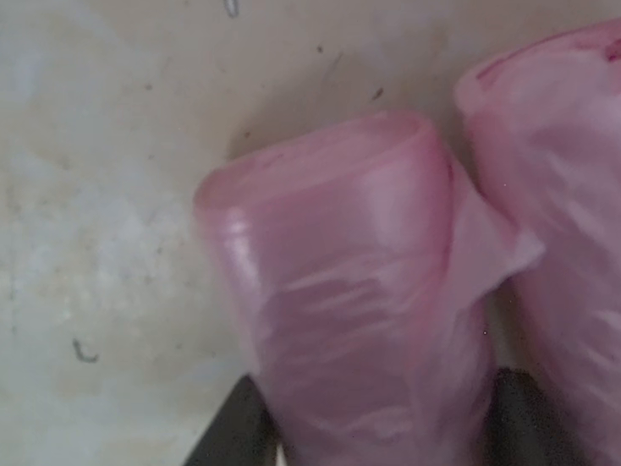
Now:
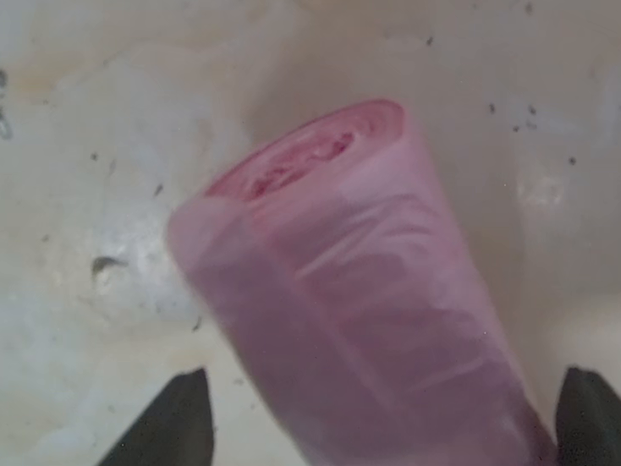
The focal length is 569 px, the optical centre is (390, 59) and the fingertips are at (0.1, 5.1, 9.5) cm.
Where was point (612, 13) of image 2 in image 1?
out of view
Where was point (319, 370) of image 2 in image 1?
out of view
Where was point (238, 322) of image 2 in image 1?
[556, 198]
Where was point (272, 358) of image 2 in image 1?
[579, 248]
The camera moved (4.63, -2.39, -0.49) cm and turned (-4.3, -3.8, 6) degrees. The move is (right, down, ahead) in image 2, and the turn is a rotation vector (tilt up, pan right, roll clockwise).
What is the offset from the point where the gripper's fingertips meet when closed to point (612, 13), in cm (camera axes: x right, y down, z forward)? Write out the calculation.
In image 1: out of view, so can't triangulate
Estimated depth: about 9.7 cm
Right of the camera = (x - centre x) * depth / focal length = (612 - 390) * 9.7 / 569 = 3.8 cm
Down from the camera = (y - centre y) * depth / focal length = (13 - 59) * 9.7 / 569 = -0.8 cm
From the fingertips = (right, down, depth) - fingertips = (3.8, -0.8, 9.7) - (0.1, 5.1, 9.5) = (3.7, -5.9, 0.2) cm
Between the fingers? no
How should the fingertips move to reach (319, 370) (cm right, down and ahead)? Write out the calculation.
In image 1: out of view, so can't triangulate
Estimated depth: about 7.8 cm
Right of the camera: about -1.0 cm
Down from the camera: about 3.9 cm
From the fingertips = (right, down, depth) - fingertips = (-1.0, 3.9, 7.8) - (0.1, 5.1, 9.5) = (-1.1, -1.2, -1.7) cm
Between the fingers? maybe
